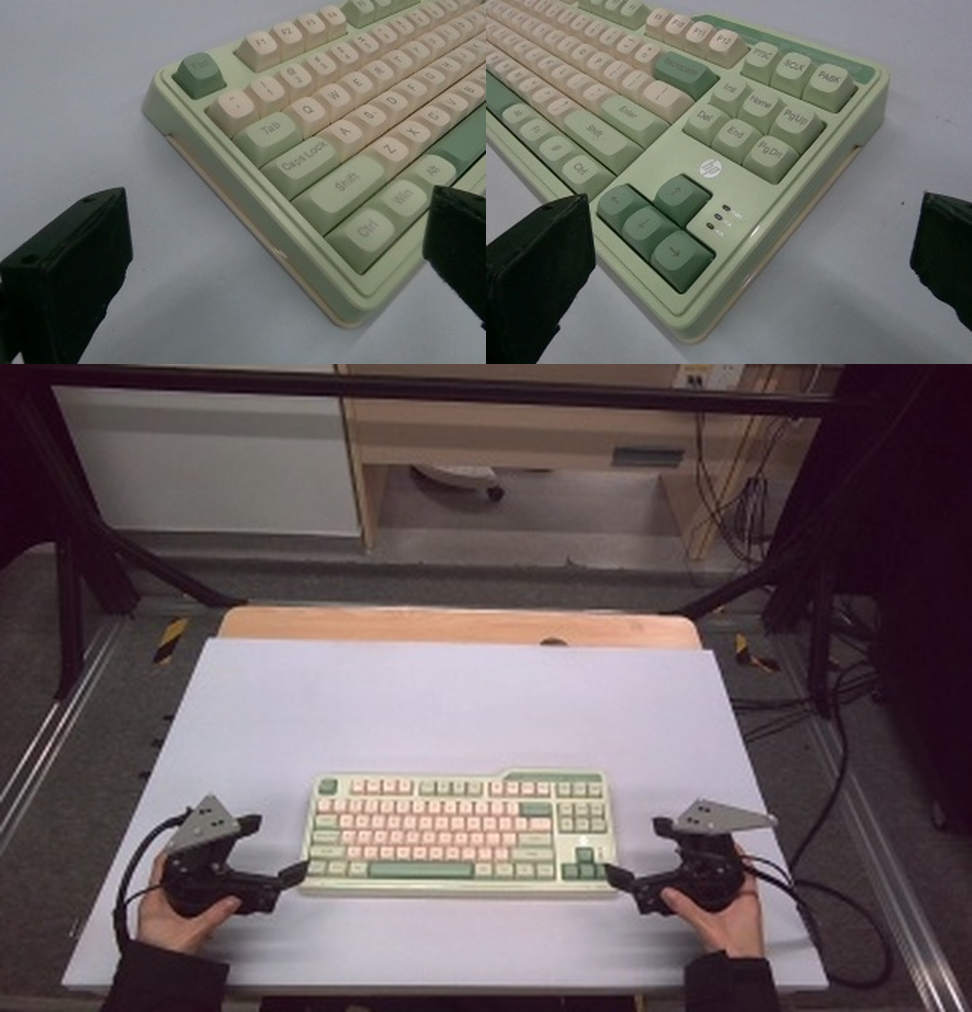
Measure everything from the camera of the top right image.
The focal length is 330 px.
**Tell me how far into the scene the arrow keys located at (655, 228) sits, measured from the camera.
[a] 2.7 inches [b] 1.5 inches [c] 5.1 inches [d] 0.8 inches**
[c]

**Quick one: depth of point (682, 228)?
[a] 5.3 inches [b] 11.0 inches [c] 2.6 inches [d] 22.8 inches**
[a]

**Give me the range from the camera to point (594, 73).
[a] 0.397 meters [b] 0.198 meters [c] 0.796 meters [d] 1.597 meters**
[b]

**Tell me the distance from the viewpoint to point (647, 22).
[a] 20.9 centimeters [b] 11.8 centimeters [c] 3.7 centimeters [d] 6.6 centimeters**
[a]

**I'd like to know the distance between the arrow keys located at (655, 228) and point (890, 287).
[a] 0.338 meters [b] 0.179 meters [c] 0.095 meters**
[c]

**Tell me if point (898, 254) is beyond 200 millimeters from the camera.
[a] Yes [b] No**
[b]

